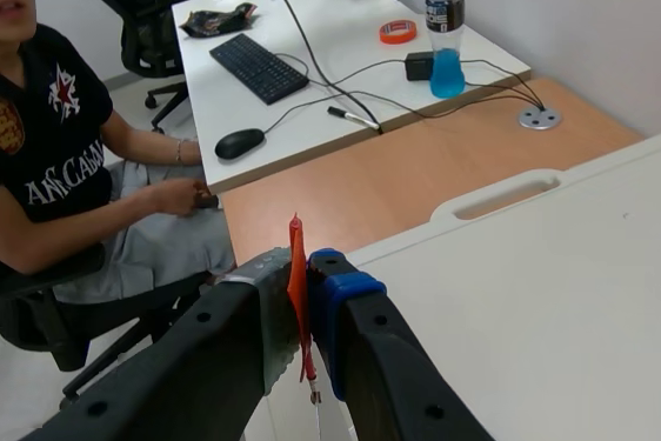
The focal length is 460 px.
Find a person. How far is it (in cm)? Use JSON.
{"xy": [62, 153], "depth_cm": 96.0}
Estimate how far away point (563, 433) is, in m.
0.282
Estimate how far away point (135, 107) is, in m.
2.630
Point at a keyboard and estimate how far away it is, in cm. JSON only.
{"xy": [258, 66], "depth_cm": 112.7}
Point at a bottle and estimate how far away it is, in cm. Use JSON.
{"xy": [446, 37], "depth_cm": 83.6}
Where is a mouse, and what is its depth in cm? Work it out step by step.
Position in the image: (239, 145)
Opposite edges: (216, 154), (261, 132)
Size in pixels = sqrt((261 - 216)^2 + (154 - 132)^2) = 50 px
Real size: about 10.1 cm
Depth = focal length * real size / size in pixels = 460 * 10.1 / 50 = 92.9 cm
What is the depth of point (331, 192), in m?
0.799
